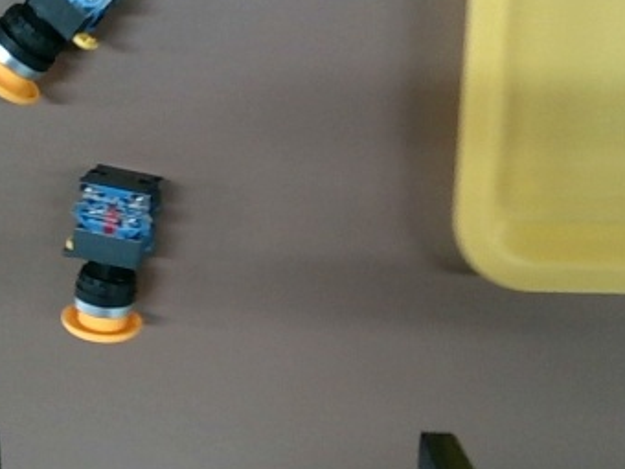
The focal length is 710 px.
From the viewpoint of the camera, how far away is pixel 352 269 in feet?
1.17

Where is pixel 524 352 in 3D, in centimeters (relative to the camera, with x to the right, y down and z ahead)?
(10.6, 5.9, 37.1)

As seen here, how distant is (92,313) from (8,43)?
0.426 ft

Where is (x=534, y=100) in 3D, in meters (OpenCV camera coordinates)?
(0.099, -0.060, 0.321)

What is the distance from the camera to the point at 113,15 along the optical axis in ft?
1.03

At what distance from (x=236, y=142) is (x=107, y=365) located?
0.472ft

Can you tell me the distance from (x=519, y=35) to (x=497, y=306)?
5.20 inches

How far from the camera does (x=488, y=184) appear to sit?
30.8cm

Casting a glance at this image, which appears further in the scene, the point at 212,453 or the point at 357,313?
the point at 212,453

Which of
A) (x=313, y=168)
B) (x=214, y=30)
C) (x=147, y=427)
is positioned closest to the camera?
(x=214, y=30)

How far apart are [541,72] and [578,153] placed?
4.2 centimetres

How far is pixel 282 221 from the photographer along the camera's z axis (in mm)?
349

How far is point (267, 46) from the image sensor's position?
317 millimetres

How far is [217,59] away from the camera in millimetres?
320

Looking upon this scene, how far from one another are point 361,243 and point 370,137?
2.11 inches

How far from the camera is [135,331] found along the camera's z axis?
1.137 ft

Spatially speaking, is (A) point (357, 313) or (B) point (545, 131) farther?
(A) point (357, 313)

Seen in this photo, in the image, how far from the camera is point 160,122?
1.087 feet

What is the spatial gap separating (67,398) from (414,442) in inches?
7.52

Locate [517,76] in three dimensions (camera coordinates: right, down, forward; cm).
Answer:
(9.0, -7.0, 31.7)

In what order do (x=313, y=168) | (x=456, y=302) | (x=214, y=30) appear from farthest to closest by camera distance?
1. (x=456, y=302)
2. (x=313, y=168)
3. (x=214, y=30)

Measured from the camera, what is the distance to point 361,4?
0.31 m
